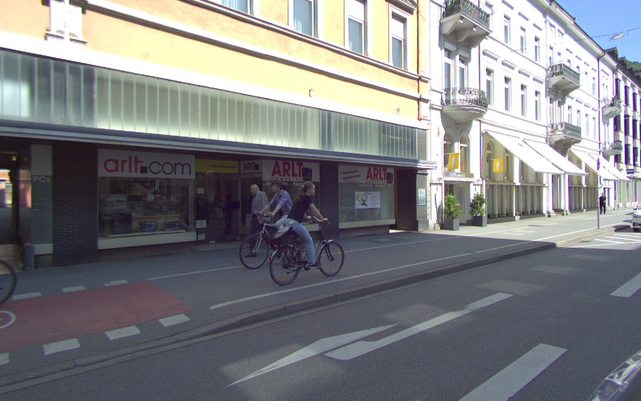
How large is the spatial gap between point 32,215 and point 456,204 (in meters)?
15.5

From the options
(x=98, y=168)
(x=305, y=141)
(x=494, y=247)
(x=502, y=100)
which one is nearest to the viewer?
(x=98, y=168)

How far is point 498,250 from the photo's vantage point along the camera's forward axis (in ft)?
34.9

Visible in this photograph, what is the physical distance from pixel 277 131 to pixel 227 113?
5.98 feet

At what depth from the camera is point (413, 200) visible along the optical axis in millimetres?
16250

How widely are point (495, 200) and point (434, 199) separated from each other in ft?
21.6

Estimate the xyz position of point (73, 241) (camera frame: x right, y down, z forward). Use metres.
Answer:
(-5.24, 0.84, 7.95)

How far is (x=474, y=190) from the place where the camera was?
1969cm

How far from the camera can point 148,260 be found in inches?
336

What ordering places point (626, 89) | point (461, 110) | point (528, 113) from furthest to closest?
point (626, 89) → point (528, 113) → point (461, 110)

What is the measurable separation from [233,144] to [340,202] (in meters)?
5.02

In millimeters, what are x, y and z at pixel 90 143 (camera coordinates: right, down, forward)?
(-4649, -1113, 7544)

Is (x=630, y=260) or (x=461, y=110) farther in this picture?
(x=461, y=110)

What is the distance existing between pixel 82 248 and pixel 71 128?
2.54m

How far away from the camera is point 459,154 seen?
16.6 meters

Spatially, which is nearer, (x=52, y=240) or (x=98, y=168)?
(x=52, y=240)

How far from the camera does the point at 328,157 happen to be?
37.8 ft

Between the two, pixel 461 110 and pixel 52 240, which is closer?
pixel 52 240

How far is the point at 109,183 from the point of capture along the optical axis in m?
18.2

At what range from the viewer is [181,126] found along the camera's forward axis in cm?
1028

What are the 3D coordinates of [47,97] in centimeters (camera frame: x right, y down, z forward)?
(-563, -203, 766)

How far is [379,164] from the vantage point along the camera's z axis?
14.3m

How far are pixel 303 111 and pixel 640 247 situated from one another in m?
10.9
